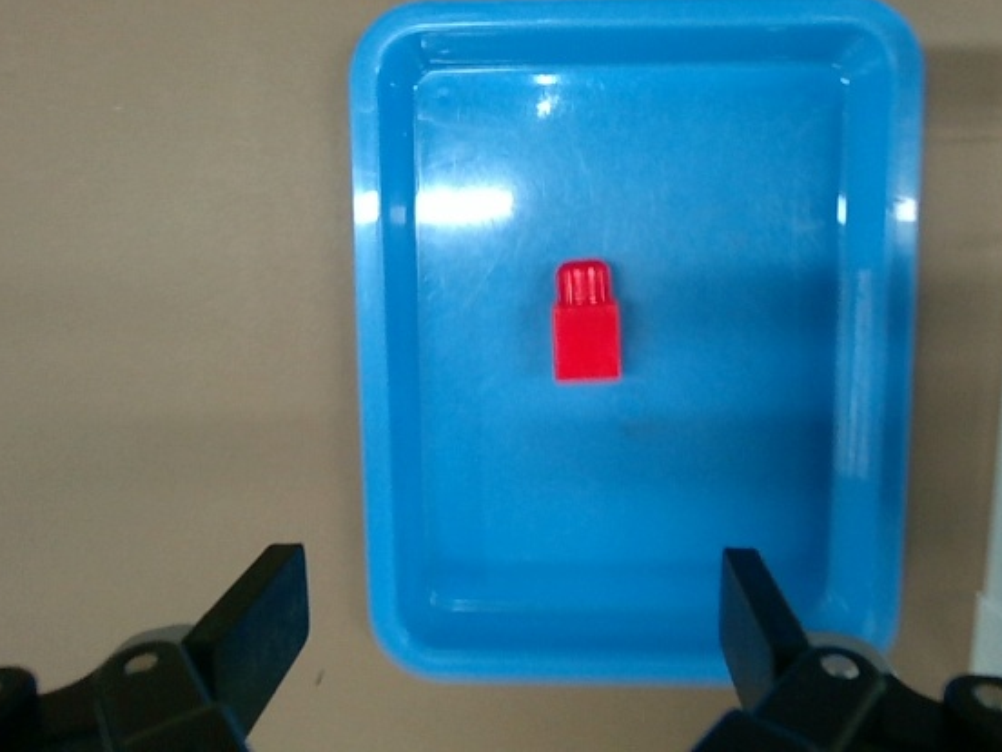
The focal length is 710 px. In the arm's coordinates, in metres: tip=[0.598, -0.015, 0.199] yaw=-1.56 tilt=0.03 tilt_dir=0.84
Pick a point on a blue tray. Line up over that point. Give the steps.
Blue tray: pixel (719, 148)
Where the gripper would land: (547, 416)
Gap right in the image ≈ 0.088 m
Gap up in the image ≈ 0.135 m
Image right, in the arm's axes = (cos(yaw), sin(yaw)) = (cos(-1.56), sin(-1.56)) = (0.011, -1.000)
Image up, in the arm's axes = (-sin(yaw), cos(yaw)) = (1.000, 0.011)
Move = gap right · image right + gap up · image up = 0.088 · (0.011, -1.000) + 0.135 · (1.000, 0.011) = (0.136, -0.087) m
Goal = tip + move = (0.598, -0.015) + (0.136, -0.087) = (0.734, -0.102) m
Distance to move = √(0.136² + (-0.087)²) = 0.161 m
Lined up before the move (within 0.02 m)? 0.161 ≥ 0.02, so no
